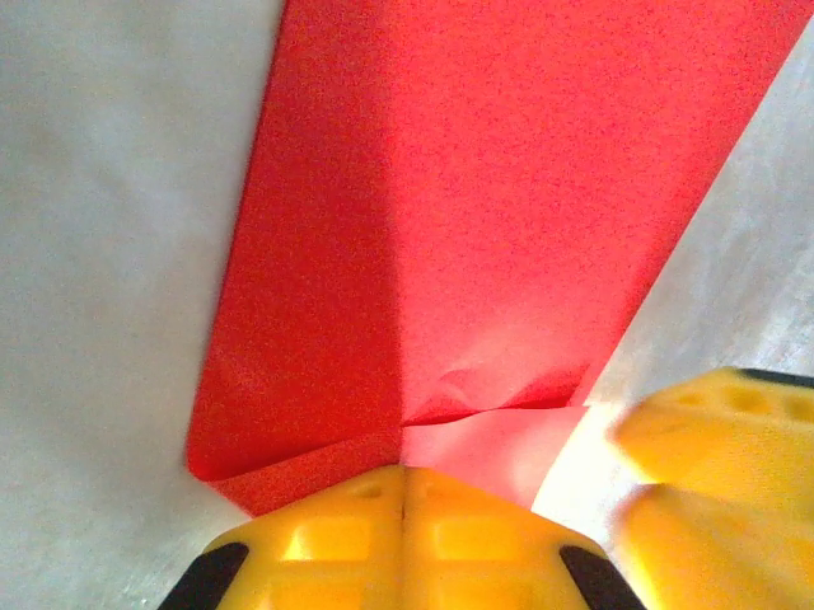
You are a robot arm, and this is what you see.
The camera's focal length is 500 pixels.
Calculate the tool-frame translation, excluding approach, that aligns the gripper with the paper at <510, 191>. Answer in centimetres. Go 1.6 centimetres to the right and 5.5 centimetres up.
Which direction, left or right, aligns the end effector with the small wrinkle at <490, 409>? Pretty sure it's right.
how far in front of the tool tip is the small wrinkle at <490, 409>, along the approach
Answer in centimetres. That'd be 1.4 centimetres.
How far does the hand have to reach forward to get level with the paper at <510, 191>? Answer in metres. Approximately 0.008 metres.
